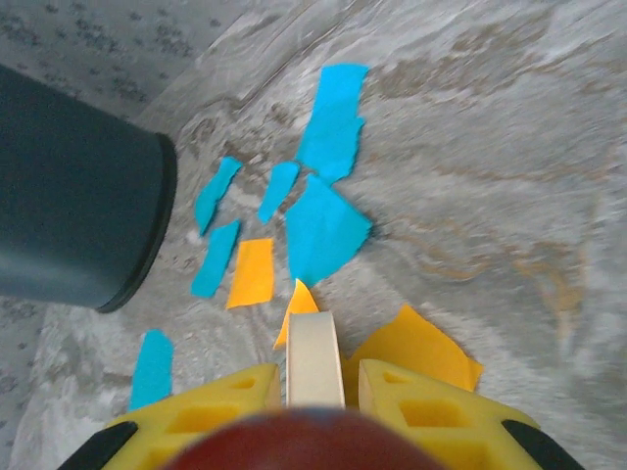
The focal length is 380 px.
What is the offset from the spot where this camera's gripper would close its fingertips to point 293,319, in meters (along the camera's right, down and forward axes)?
(-0.011, 0.004, 0.084)

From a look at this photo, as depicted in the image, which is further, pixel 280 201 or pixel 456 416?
pixel 280 201

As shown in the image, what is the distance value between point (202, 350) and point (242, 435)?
10.24 inches

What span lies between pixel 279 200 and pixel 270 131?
70 mm

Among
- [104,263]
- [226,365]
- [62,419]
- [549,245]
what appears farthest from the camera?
[62,419]

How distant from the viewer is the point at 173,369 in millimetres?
321

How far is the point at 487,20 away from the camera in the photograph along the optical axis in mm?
207

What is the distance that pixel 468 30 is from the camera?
0.702 feet

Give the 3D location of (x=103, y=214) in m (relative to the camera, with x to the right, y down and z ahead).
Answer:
(-0.202, -0.020, 0.362)

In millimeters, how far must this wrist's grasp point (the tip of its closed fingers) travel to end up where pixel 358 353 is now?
117

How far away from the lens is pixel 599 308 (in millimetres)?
141

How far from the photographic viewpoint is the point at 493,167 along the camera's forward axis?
0.599 ft

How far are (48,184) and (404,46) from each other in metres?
0.31

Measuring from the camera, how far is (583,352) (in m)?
0.14

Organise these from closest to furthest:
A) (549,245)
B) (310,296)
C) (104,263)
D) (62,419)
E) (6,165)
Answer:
(549,245), (310,296), (6,165), (104,263), (62,419)

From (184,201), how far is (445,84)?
277mm

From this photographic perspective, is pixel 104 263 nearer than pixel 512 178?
No

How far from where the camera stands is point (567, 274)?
0.494 feet

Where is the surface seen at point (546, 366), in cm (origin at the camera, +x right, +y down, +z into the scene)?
(9.0, 5.1, 14.7)

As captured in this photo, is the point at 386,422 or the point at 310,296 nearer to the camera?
the point at 386,422

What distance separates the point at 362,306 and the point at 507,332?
0.07 m

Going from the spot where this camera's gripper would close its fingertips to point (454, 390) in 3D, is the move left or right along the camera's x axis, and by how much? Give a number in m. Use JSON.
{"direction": "right", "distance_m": 0.026}

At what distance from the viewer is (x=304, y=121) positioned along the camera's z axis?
29.3 centimetres

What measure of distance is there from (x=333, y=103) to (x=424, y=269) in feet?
0.47

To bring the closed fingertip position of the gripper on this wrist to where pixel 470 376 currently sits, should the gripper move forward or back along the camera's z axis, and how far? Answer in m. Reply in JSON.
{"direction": "forward", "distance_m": 0.070}

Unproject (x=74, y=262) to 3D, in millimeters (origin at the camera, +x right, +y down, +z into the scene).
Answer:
(-231, 27, 365)

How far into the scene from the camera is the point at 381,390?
2.92 inches
